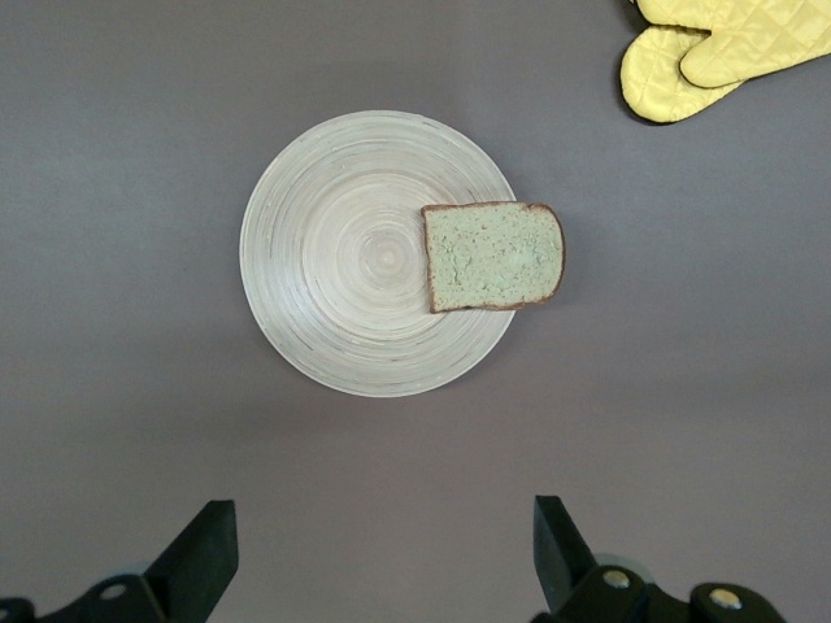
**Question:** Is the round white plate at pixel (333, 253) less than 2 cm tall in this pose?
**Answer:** No.

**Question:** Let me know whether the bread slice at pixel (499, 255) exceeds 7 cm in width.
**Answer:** Yes.

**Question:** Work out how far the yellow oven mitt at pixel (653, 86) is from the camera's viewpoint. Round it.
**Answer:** About 52 cm.

